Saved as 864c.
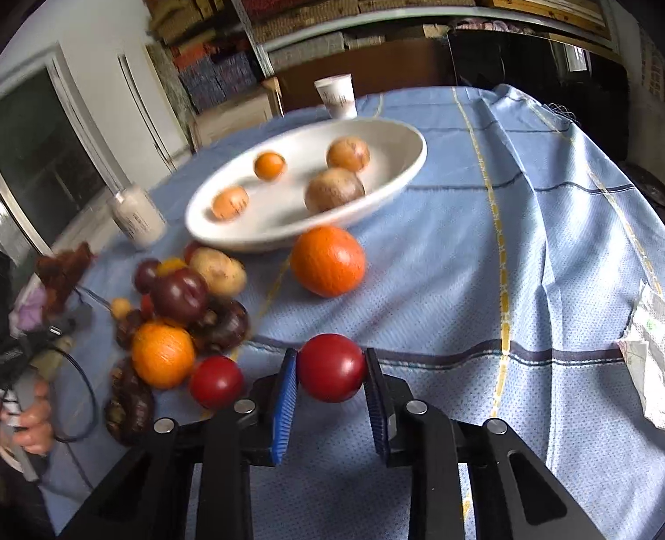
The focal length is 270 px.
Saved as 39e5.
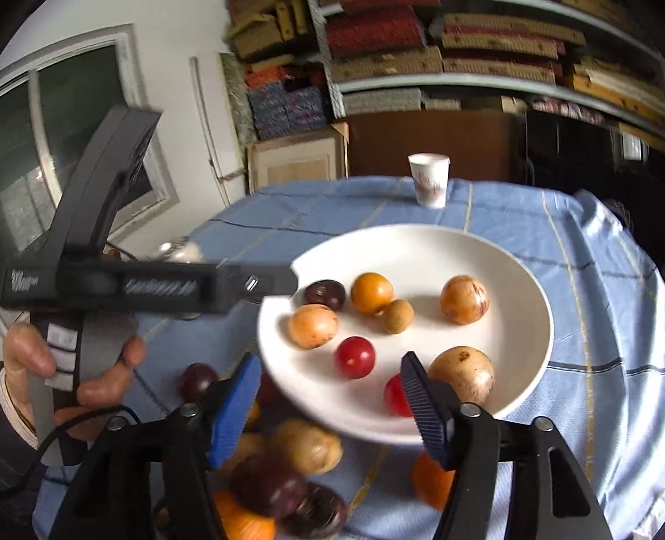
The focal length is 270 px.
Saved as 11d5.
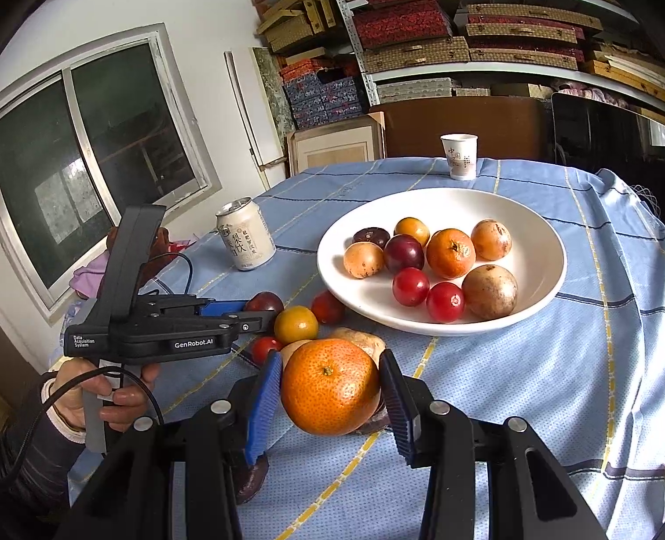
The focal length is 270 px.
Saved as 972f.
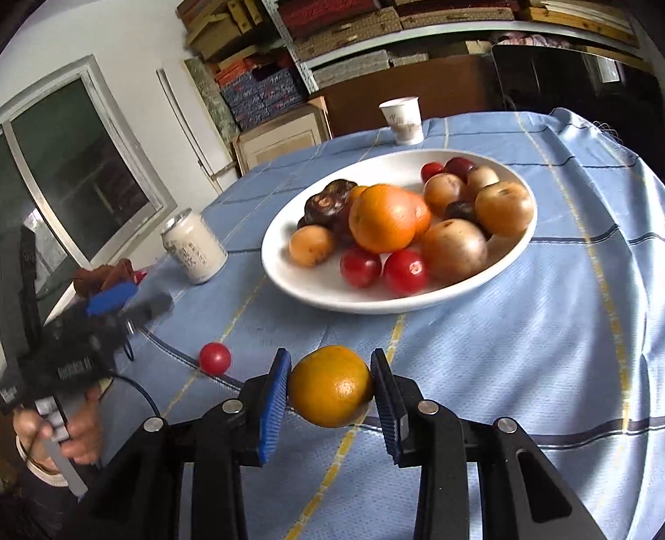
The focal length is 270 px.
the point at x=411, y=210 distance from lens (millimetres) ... 166
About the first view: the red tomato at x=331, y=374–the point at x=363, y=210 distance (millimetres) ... 113
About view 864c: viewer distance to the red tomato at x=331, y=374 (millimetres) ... 105
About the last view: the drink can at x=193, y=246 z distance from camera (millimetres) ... 303
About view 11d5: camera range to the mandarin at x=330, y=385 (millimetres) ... 101
